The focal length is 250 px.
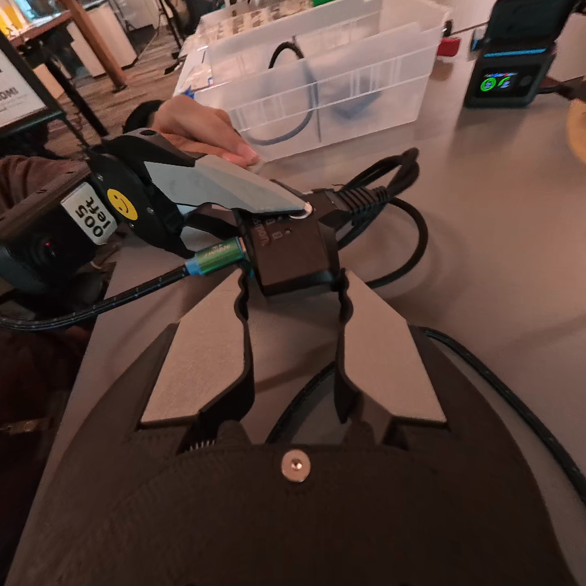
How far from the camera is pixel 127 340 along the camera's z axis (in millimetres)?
242

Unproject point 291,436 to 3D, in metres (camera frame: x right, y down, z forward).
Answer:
(-0.001, 0.097, 0.168)

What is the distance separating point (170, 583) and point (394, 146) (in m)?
0.397

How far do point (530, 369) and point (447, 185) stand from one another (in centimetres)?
19.5

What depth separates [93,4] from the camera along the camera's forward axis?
3.960 m

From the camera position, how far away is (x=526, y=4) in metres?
0.279

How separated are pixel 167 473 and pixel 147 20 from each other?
7.690m

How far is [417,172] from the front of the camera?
0.525ft

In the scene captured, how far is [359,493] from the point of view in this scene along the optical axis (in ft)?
0.150

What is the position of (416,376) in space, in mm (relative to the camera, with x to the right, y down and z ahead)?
(36, 25, 72)

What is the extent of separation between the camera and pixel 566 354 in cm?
16.1

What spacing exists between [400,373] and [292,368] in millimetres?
129

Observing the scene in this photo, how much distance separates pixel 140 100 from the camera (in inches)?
131.75

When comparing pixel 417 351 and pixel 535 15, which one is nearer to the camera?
pixel 417 351

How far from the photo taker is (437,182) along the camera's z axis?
27.1cm

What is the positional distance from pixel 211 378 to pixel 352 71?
1.173 ft

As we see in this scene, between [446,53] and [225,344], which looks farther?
[446,53]

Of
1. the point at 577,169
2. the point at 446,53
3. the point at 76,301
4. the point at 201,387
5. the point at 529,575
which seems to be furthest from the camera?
the point at 76,301

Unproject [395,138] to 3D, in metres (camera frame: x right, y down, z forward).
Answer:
(0.137, -0.205, 0.333)

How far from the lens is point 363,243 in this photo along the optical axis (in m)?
0.247

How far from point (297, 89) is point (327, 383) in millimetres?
320

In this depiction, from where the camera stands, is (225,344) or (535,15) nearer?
(225,344)

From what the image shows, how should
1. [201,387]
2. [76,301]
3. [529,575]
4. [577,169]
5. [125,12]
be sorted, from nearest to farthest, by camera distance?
[529,575] → [201,387] → [577,169] → [76,301] → [125,12]
